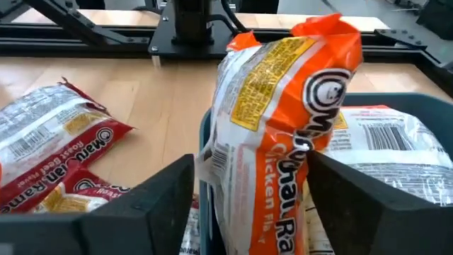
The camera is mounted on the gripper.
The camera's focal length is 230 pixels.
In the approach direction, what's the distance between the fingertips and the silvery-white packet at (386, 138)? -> Roughly 3.6 centimetres
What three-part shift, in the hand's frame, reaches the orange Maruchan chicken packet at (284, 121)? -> 1.0 centimetres right / 3.0 centimetres up / 2.0 centimetres back
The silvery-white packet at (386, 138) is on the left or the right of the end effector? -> Right
